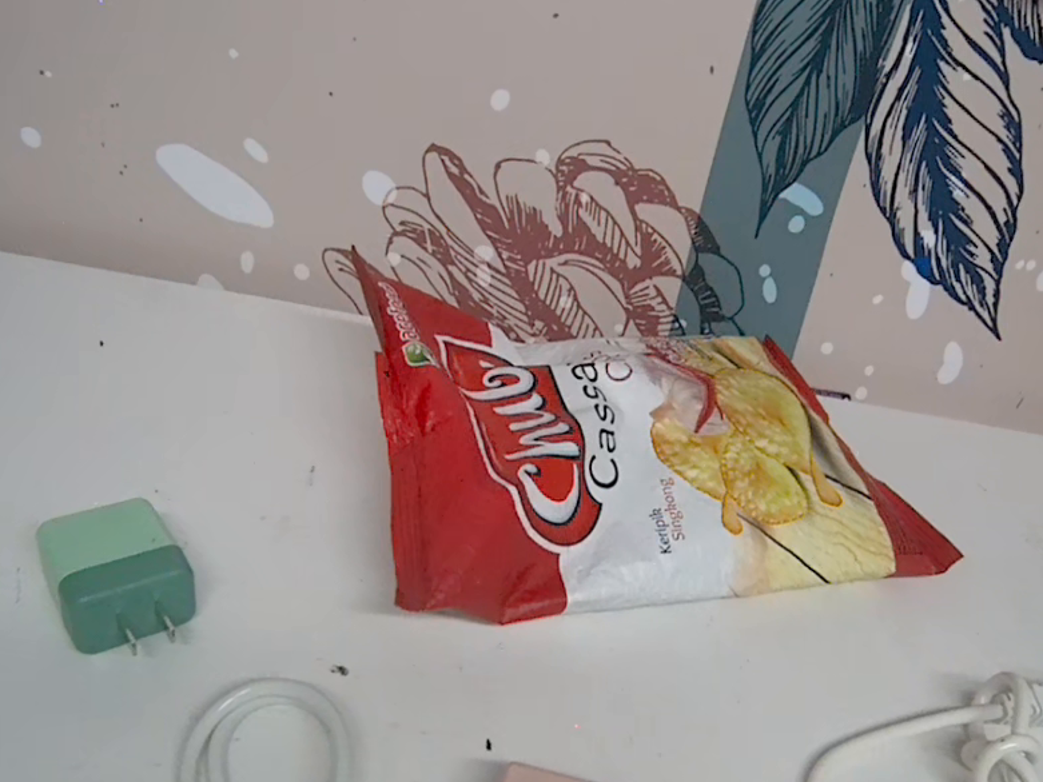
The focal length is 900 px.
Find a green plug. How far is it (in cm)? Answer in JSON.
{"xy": [115, 563], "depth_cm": 31.5}
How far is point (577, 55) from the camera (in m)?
0.49
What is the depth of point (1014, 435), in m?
0.61
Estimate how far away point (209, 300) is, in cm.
50.5
